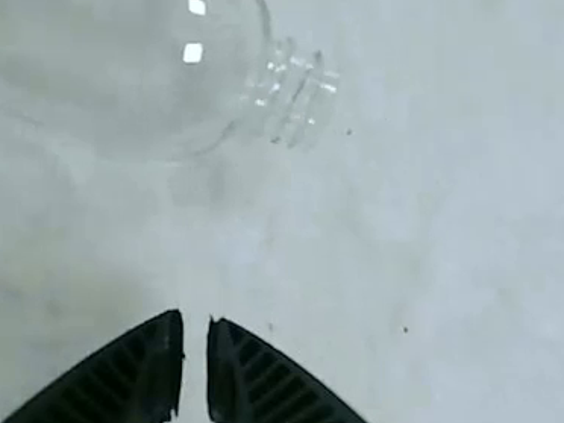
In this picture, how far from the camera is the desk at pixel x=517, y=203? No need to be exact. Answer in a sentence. The z-distance from the camera to the desk at pixel x=517, y=203 is 17 cm.
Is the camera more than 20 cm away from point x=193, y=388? Nope
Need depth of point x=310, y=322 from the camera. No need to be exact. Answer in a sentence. Point x=310, y=322 has a depth from the camera of 16 cm.
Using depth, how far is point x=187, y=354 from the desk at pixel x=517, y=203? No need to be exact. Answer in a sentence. Measured point to point, point x=187, y=354 and the desk at pixel x=517, y=203 are 9 cm apart.
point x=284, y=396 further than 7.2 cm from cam Yep
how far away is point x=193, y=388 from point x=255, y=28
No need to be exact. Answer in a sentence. The direct distance between point x=255, y=28 and point x=193, y=388 works out to 9 cm.
